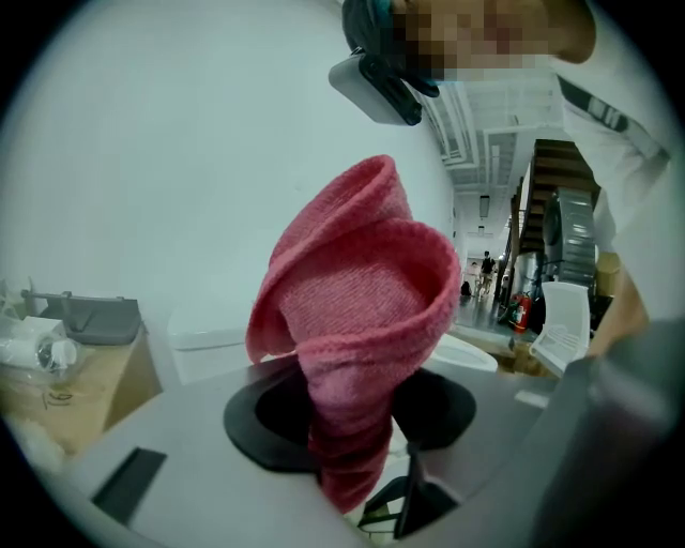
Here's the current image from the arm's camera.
point column 275, row 231 or point column 234, row 202 farther away: point column 275, row 231
distance the pink cloth at column 359, row 311 to point column 217, row 145: 0.549 meters
point column 414, row 147 observed depth: 1.158 meters
farther item, point column 307, row 154 vs the pink cloth at column 359, row 311: point column 307, row 154
depth of point column 221, row 200: 0.340 meters
dist point column 234, row 202 to point column 275, row 231: 0.143 meters
point column 243, row 199 distance to camera: 0.383 meters
distance between point column 307, row 154 and point column 221, row 200: 0.342 meters
